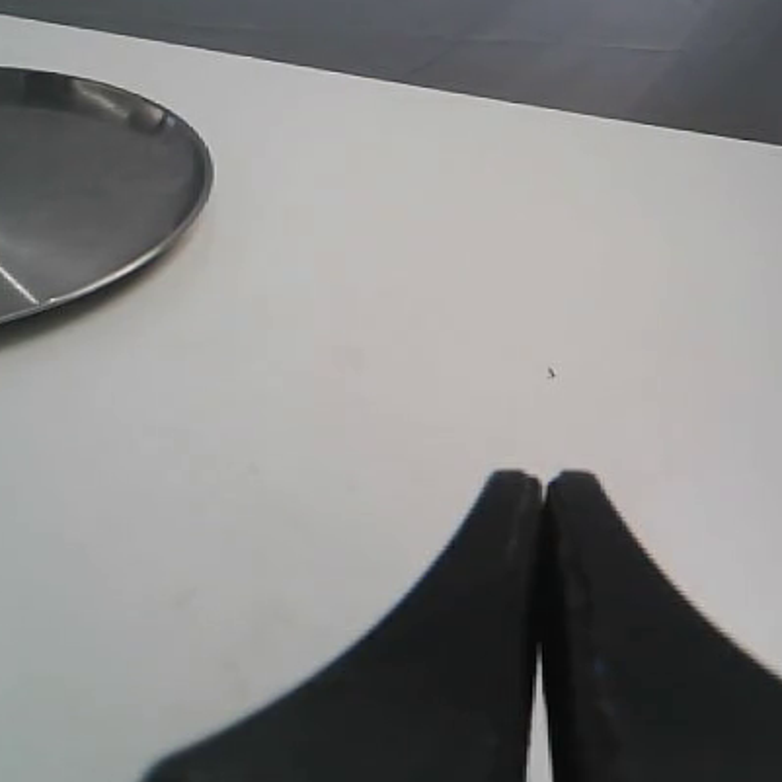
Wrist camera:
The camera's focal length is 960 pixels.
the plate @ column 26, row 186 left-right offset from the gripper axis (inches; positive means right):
-9.5
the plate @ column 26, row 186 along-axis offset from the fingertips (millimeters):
364
